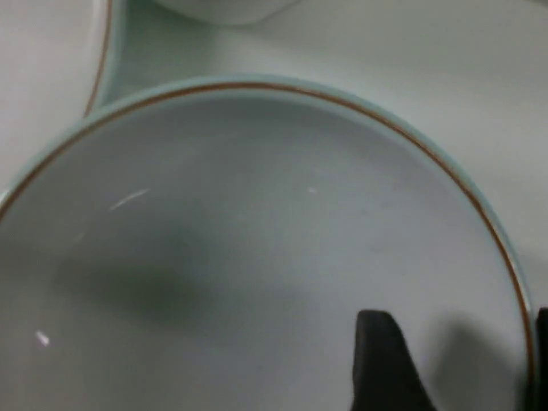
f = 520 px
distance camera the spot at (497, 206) 0.154 m
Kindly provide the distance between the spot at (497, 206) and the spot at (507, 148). 0.018 m
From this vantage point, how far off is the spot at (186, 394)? 0.152 m
